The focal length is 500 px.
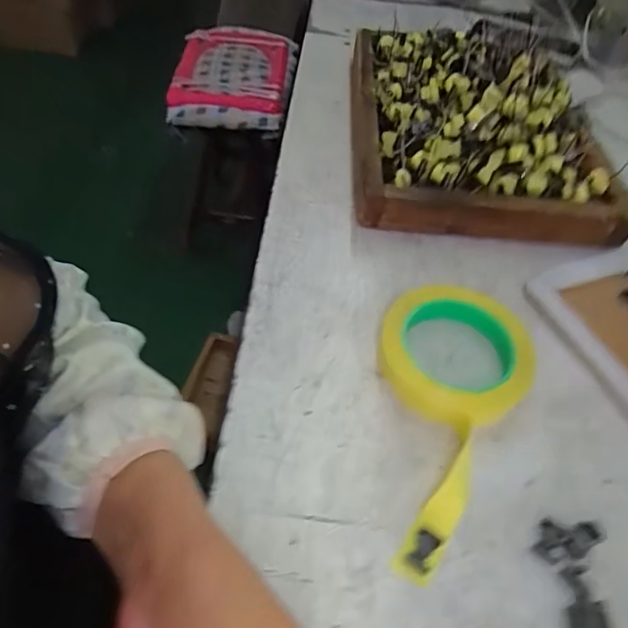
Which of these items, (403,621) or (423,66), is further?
(423,66)

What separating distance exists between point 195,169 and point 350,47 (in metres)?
1.353

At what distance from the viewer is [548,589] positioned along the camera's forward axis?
278mm

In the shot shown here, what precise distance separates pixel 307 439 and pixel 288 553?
0.234 ft

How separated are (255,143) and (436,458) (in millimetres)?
1344

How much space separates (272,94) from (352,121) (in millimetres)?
511

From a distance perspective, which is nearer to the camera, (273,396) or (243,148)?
(273,396)

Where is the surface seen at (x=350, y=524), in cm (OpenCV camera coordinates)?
(2.1, 12.4, 29.4)

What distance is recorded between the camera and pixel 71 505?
0.251 m

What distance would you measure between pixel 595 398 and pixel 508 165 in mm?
216

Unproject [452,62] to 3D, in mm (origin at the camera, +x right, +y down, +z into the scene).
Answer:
(145, -263, 520)

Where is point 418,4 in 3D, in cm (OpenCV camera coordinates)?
(17.6, -52.3, 84.1)

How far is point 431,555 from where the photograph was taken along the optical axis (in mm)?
282

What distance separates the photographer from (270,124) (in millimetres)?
1033

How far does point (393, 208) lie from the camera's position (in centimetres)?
44.5

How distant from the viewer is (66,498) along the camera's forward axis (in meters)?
0.250

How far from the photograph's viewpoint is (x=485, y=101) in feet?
1.481

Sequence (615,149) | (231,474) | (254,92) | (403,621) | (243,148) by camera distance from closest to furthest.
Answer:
(403,621) → (231,474) → (615,149) → (254,92) → (243,148)

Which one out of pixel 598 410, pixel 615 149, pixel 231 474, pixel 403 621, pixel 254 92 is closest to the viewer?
pixel 403 621

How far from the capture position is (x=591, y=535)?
0.949ft

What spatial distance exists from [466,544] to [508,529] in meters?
0.029

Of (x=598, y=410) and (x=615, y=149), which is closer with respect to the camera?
(x=598, y=410)

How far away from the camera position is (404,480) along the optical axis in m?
0.311
